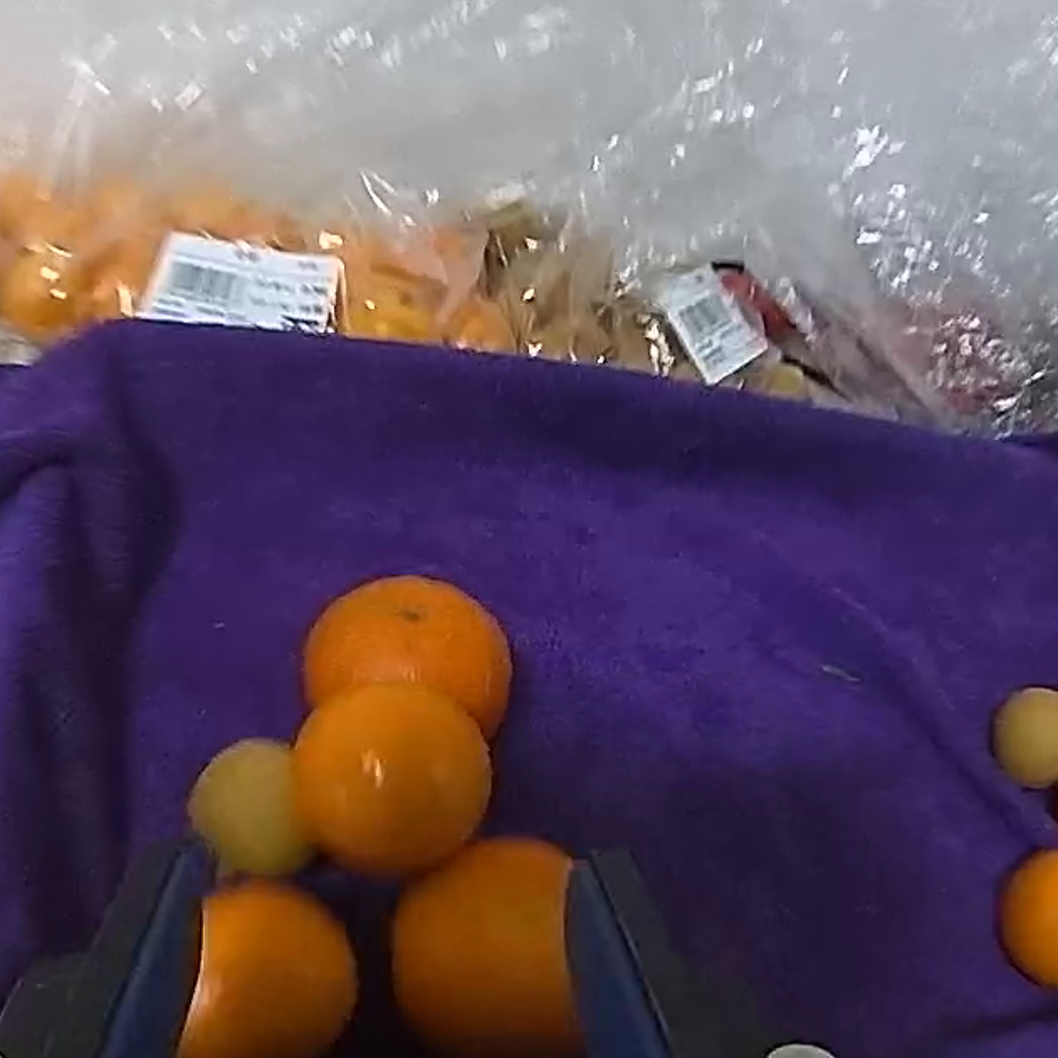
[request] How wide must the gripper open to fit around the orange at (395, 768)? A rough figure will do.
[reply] 33 mm
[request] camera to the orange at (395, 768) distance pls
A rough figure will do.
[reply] 168 mm
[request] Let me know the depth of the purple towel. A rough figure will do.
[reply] 270 mm
